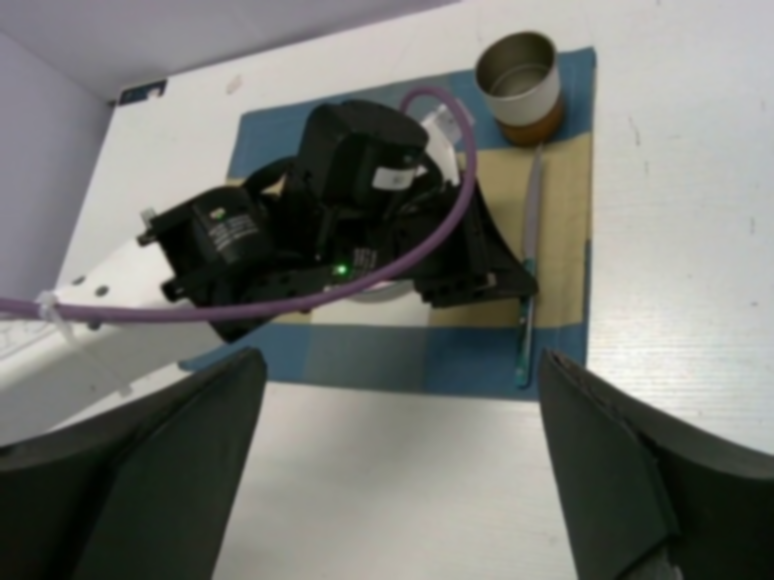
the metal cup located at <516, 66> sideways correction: Right by 97 millimetres.
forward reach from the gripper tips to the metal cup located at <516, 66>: 423 millimetres.
